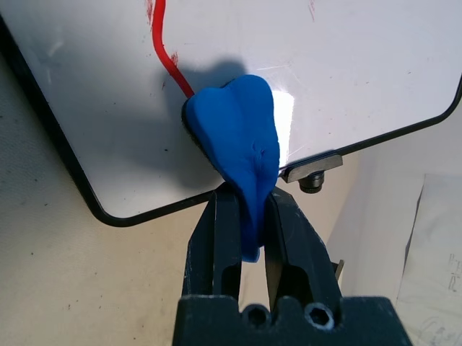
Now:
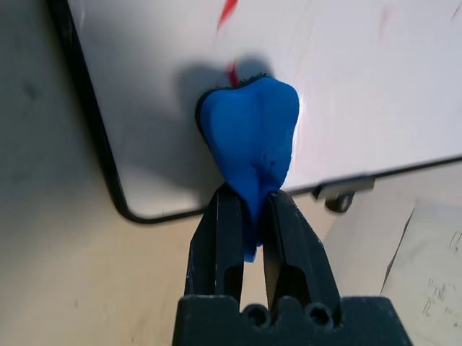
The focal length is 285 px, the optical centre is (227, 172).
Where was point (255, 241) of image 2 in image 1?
on the gripper
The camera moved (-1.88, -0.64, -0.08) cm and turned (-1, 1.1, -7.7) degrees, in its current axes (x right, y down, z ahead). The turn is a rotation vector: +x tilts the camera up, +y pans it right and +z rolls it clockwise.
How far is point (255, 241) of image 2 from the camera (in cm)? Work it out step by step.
Same point in image 1: it moves with the camera, so can't triangulate
Depth by eye ≈ 11.2 cm
